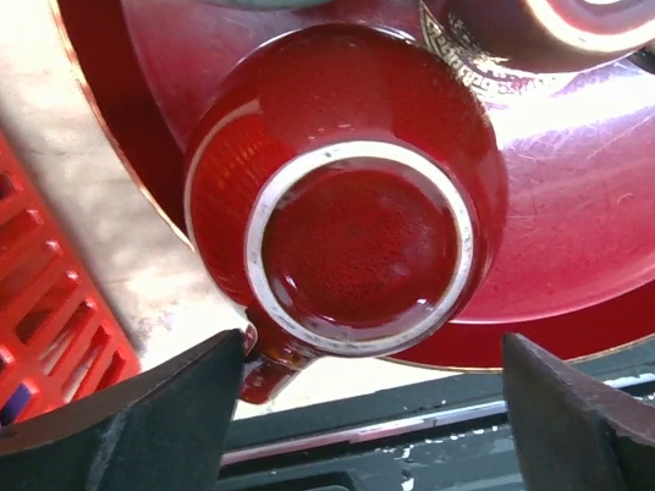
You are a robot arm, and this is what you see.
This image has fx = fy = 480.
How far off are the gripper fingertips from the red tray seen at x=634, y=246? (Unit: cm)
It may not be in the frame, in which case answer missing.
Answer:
13.7 cm
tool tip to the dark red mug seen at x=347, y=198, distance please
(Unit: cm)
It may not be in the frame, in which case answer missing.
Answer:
6.1 cm
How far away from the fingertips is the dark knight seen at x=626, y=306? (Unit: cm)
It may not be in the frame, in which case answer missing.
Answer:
missing
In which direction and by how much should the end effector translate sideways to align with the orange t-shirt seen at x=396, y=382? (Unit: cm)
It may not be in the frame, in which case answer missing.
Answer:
missing
